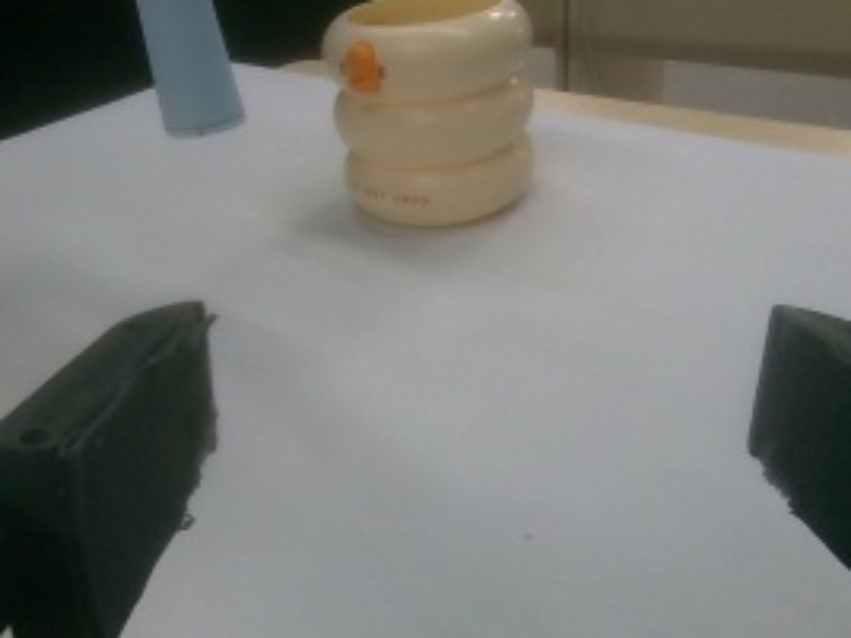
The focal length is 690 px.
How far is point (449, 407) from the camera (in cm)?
24.3
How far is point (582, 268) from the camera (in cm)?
30.8
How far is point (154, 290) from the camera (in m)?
0.329
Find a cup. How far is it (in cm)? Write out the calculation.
Pixel: (436, 106)
Edges: (335, 115), (532, 102)
Size in the image = √((532 - 335)² + (115 - 102)²) = 197 px
Real size ≈ 9.6 cm
Depth = focal length · real size / size in the image = 690 · 9.6 / 197 = 33.6 cm
